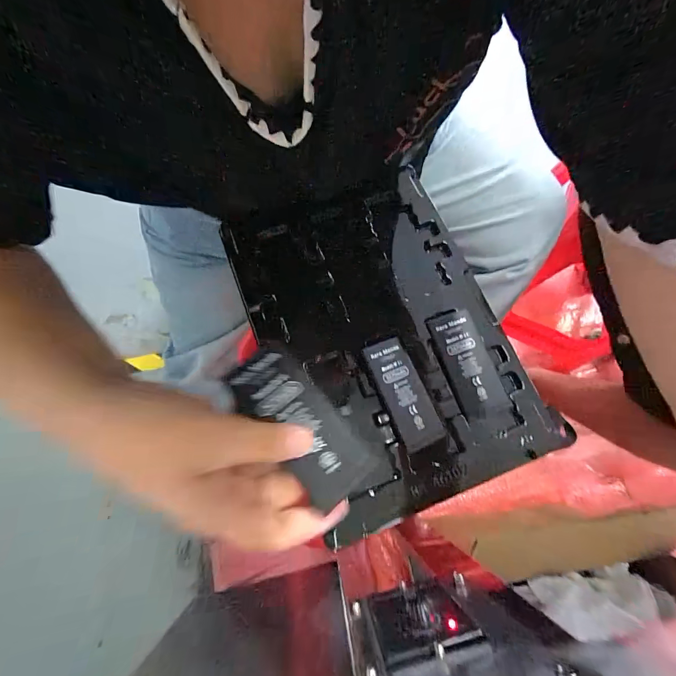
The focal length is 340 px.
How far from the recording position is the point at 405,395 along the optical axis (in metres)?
0.32

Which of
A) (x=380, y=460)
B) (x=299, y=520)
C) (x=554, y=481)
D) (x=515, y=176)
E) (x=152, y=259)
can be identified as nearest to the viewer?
(x=299, y=520)

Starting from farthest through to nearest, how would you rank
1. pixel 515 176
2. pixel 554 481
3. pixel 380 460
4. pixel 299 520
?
pixel 554 481 > pixel 515 176 > pixel 380 460 > pixel 299 520

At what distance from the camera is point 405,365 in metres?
0.32

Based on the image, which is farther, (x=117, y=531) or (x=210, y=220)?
(x=117, y=531)

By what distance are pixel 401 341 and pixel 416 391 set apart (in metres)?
0.05

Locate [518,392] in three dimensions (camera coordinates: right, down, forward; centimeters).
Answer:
(16.9, 5.1, 32.1)

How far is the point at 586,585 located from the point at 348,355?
569mm

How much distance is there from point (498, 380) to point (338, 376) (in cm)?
14.9

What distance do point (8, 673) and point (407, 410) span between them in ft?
4.00

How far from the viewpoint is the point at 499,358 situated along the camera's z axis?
12.99 inches

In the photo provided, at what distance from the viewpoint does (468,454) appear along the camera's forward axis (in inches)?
12.04

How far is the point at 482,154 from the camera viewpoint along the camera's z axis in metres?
0.46

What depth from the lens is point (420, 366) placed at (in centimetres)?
32.7

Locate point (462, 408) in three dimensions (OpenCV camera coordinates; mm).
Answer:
(115, 65, 318)

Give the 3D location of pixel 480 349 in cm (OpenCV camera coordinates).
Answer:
(13.5, 1.1, 32.6)

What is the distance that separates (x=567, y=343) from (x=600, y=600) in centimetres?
55.4

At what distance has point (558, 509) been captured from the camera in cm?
78.4

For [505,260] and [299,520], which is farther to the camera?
[505,260]

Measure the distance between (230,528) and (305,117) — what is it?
0.21 metres

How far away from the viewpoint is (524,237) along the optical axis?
0.48 m

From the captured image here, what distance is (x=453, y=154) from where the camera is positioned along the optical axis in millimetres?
463

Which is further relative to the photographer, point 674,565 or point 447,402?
point 674,565
